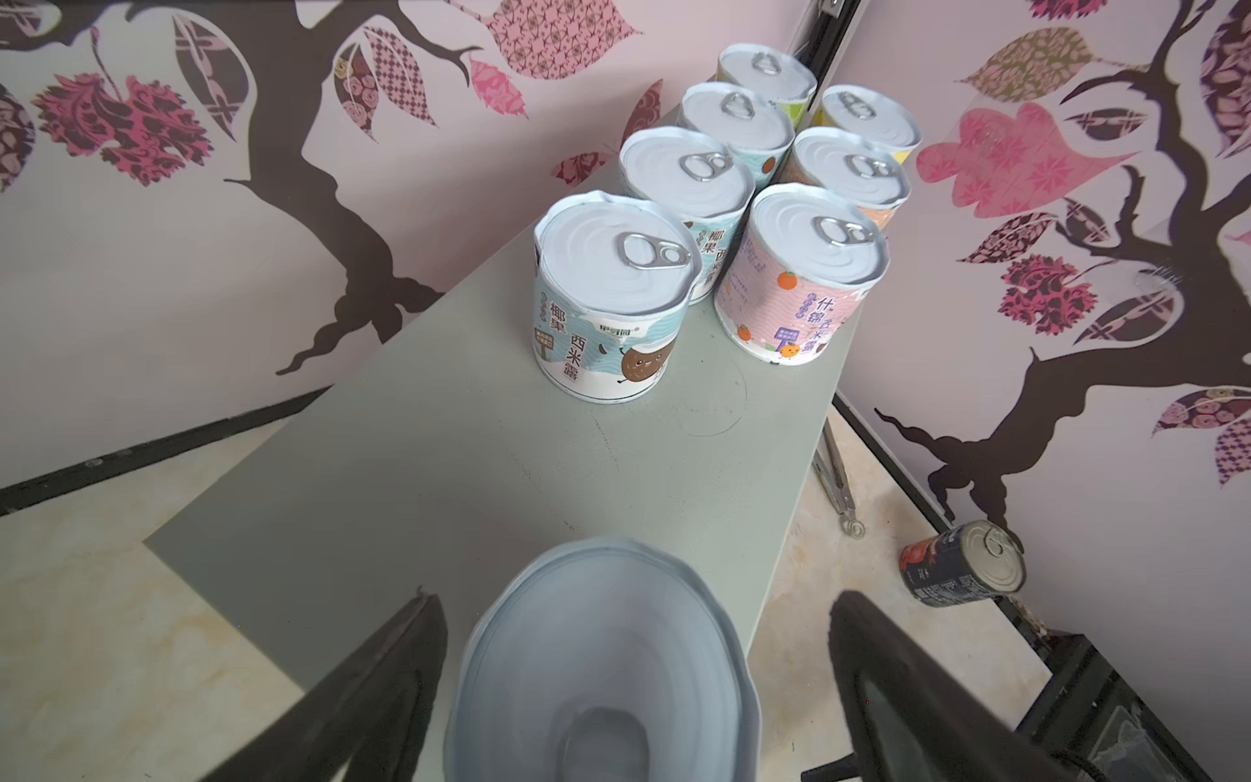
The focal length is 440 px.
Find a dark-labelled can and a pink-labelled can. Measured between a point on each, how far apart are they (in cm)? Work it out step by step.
Dark-labelled can: pixel (966, 565), depth ≈ 48.2 cm
Pink-labelled can: pixel (810, 262), depth ≈ 21.5 cm
Difference in the image plane ≈ 37.7 cm
Depth difference = 48.2 - 21.5 = 26.7 cm
Straight-line distance = √(difference in the image plane² + depth difference²) = √(37.7² + 26.7²) = 46.2 cm
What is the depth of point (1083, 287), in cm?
45.8
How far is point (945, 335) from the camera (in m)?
0.59
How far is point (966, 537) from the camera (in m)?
0.49
